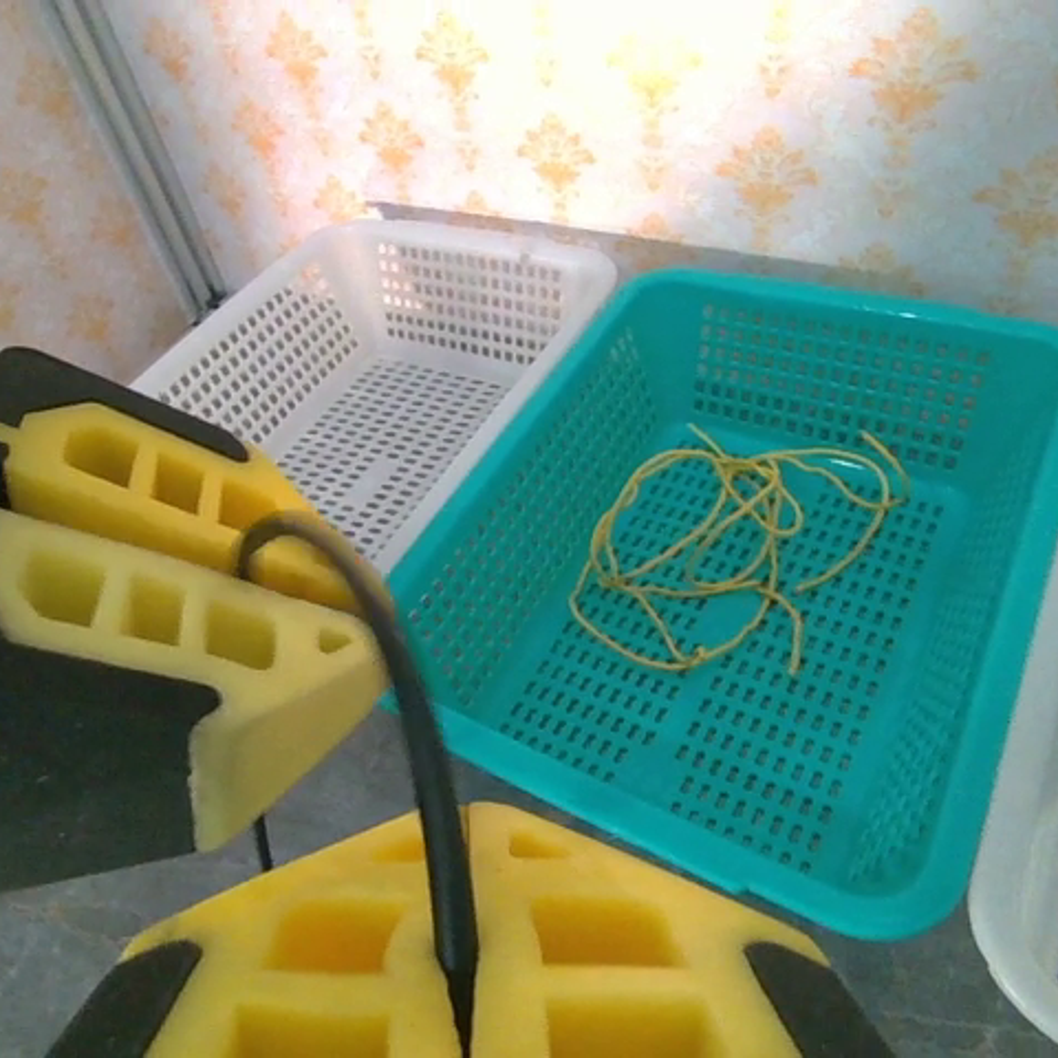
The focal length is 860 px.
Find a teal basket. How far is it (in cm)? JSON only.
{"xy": [821, 792], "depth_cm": 41.3}
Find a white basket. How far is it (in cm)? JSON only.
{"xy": [380, 353], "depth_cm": 72.3}
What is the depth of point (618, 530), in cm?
54.8
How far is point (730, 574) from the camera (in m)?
0.508
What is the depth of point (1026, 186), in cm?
44.1
